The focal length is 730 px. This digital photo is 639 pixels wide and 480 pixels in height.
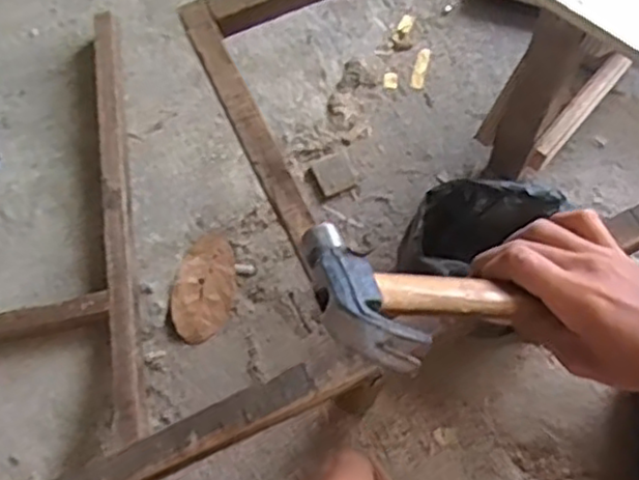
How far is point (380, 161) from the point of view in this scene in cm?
84.8

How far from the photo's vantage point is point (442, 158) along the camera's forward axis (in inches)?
33.20

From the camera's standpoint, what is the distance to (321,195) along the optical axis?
0.831 m

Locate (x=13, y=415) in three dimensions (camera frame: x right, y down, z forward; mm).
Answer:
(-298, 171, 726)

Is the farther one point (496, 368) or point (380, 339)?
point (496, 368)

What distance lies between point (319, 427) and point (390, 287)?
0.392 metres

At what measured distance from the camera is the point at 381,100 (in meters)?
0.880

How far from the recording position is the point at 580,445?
71.2 centimetres

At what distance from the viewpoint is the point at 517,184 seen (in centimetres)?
75.1

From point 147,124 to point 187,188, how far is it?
96mm

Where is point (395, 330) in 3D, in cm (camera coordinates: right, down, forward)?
(3.6, 4.3, 35.0)

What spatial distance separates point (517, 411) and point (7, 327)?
51.6 centimetres

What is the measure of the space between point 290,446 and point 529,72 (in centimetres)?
43.1

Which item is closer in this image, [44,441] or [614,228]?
[614,228]

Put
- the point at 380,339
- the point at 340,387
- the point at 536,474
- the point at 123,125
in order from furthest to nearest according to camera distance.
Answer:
the point at 123,125, the point at 536,474, the point at 340,387, the point at 380,339

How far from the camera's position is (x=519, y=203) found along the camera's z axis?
758 mm

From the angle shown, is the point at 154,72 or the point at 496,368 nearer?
the point at 496,368

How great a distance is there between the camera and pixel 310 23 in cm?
88.9

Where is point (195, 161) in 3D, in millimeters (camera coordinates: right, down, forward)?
(-138, -88, 821)

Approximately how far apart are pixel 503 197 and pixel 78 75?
513 millimetres

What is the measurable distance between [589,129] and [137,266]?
53.1cm

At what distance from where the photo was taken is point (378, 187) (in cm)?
83.6

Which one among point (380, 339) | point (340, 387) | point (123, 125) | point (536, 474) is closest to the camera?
point (380, 339)
